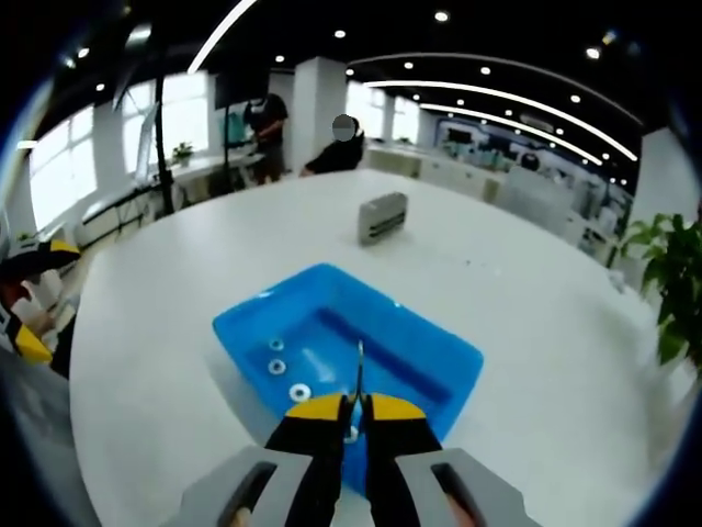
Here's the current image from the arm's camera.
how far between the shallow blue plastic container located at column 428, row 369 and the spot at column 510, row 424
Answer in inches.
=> 3.9 inches
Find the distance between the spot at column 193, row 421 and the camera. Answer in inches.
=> 5.0 inches
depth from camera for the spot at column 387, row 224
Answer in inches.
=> 15.0 inches
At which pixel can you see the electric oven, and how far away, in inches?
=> electric oven not found
